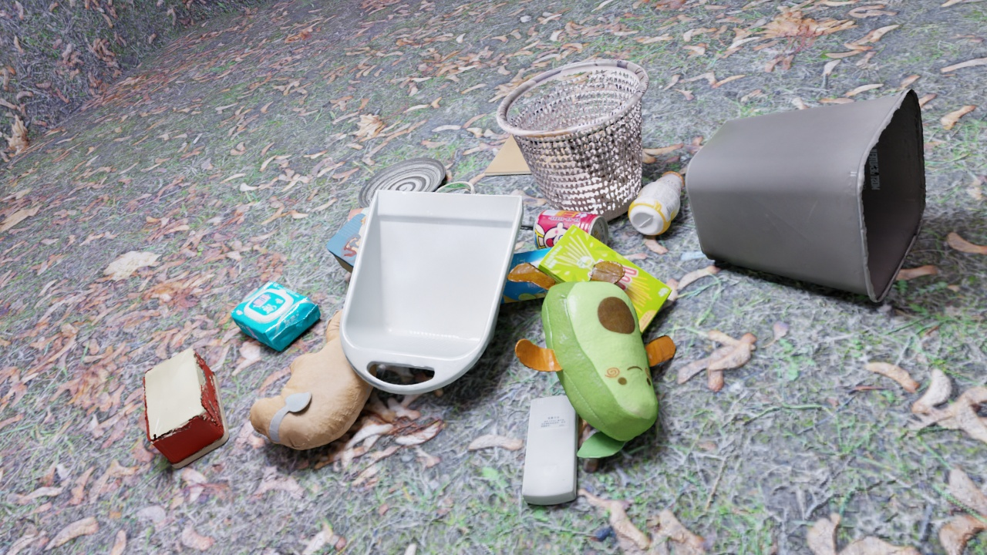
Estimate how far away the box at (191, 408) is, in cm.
99.6
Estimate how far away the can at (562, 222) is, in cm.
103.6
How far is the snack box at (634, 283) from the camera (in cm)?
90.6
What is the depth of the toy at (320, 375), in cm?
94.1
